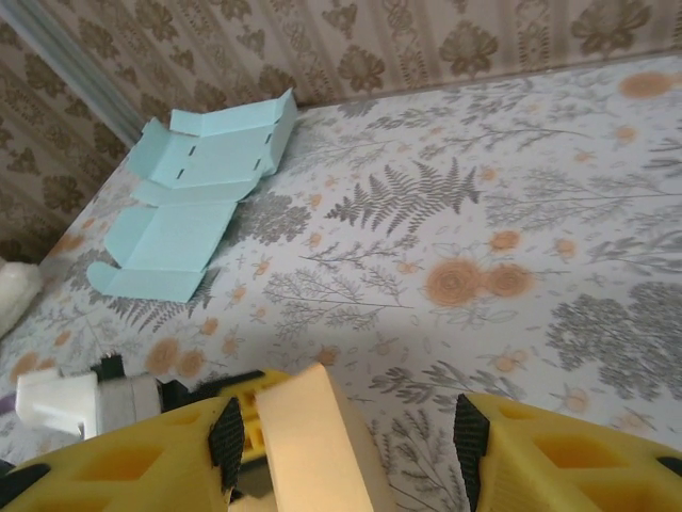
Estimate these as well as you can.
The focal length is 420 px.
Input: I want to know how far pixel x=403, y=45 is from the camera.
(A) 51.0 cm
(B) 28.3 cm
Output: A
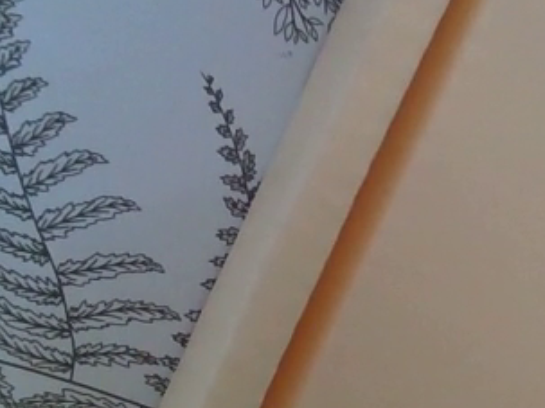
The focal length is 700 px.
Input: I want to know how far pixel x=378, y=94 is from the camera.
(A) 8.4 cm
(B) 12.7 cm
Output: A
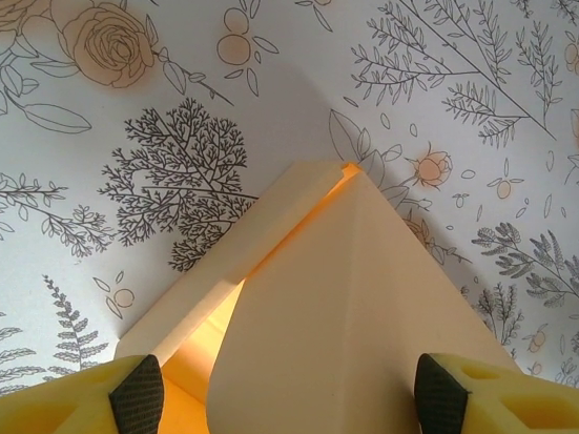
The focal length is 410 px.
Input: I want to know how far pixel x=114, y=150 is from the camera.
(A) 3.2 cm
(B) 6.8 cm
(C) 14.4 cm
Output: C
